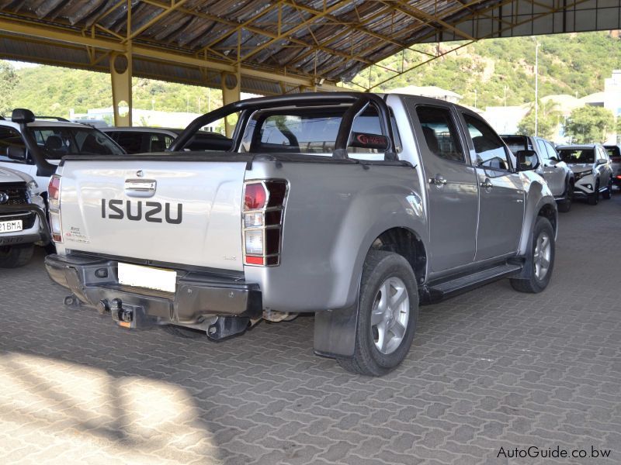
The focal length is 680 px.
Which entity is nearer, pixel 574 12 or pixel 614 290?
pixel 614 290

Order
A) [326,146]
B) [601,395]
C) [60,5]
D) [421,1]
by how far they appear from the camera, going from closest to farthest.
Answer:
[601,395] < [326,146] < [60,5] < [421,1]

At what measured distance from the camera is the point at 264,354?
507 centimetres

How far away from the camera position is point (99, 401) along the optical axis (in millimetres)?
4125

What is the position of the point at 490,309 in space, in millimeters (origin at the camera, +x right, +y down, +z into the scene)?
(1719, 736, 6453)

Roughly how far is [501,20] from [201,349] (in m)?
28.6

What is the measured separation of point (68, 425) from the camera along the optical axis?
12.3 feet

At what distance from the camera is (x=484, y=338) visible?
5477mm

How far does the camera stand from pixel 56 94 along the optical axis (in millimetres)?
66250

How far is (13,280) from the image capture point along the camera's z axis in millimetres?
7801

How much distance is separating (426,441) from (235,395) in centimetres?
127

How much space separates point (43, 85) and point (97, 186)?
71.4 meters

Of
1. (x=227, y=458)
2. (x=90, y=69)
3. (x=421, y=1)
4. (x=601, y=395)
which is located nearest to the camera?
(x=227, y=458)

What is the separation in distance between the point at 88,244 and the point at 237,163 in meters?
1.33

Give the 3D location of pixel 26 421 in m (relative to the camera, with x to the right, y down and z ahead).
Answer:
(-1.59, 1.06, 3.79)

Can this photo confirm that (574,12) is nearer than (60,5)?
No

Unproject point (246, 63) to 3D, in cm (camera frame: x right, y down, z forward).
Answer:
(-261, -687, 2758)

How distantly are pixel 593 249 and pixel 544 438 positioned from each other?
7624 mm

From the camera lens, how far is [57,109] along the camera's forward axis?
64.0m

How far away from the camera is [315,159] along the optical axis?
3957 mm

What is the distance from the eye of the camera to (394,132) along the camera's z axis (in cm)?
496

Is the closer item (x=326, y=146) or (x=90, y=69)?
(x=326, y=146)

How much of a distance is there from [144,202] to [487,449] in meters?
2.34
